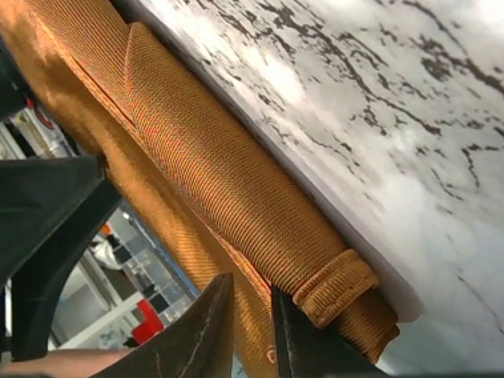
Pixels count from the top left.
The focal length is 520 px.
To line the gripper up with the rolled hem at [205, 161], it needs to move 0.8 cm left.
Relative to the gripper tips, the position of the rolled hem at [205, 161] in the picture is higher.
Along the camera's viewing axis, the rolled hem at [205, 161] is 10.7 cm out.
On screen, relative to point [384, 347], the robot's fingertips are higher.
